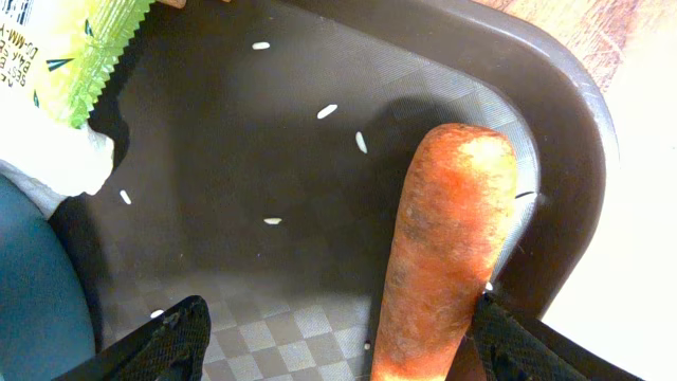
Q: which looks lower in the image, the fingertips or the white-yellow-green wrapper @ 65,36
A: the fingertips
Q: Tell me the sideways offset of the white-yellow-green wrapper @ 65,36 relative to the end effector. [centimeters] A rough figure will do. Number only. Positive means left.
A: 8
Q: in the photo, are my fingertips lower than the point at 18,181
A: yes
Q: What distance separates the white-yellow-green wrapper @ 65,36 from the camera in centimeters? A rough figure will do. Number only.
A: 10
